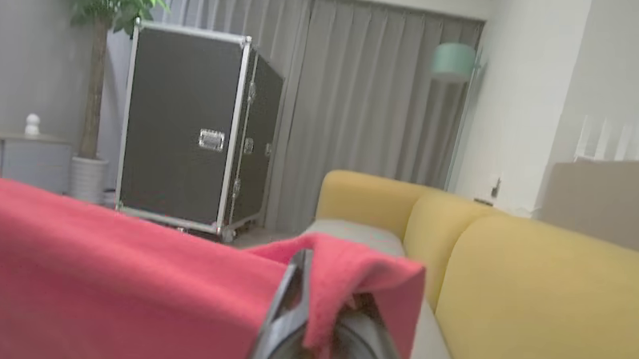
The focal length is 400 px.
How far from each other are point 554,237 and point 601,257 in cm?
18.5

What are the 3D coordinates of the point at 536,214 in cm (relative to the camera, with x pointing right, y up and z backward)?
(82.7, -13.5, -149.3)

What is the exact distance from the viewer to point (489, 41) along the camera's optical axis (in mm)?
3021

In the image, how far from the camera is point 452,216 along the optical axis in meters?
1.47

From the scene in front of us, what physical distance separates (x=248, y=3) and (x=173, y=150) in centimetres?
176.2

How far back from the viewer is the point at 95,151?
10.038 ft

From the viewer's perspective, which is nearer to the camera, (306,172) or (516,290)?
(516,290)

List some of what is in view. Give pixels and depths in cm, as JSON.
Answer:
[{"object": "yellow sofa", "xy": [606, 326], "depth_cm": 47.4}]

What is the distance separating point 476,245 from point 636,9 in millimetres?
1088

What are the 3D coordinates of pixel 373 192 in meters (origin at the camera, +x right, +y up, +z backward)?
(0.349, -0.086, -2.561)

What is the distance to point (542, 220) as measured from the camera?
1447mm

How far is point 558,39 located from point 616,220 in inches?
38.33

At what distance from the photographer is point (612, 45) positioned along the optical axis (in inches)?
56.98

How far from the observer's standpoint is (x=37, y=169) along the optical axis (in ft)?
7.87

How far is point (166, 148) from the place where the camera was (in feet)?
8.07

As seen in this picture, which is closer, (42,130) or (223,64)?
(223,64)

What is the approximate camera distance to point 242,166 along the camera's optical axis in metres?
2.64

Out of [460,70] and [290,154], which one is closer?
[460,70]
